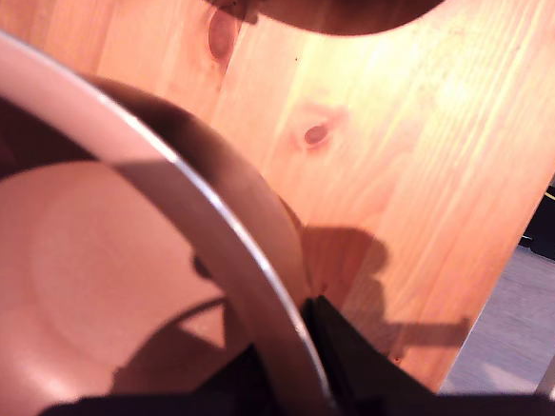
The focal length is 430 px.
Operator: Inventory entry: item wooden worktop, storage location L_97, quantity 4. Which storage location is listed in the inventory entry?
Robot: The storage location listed is L_97.
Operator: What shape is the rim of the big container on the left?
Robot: Round and curved
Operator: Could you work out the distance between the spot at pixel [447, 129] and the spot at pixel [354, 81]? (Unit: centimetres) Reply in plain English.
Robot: It's about 7.1 cm.
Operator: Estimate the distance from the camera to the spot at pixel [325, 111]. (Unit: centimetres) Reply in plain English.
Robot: Looks like 30.0 cm.
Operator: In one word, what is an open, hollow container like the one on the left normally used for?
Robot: Holding
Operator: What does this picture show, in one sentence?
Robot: It is a close-up view from above of a smooth, round, pinkish-brown container on a knotty wooden surface, with dark gripper parts at the bottom and part of another dark rounded object at the top.
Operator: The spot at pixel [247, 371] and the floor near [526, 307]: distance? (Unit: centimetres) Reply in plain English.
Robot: It comes to 103.3 cm.
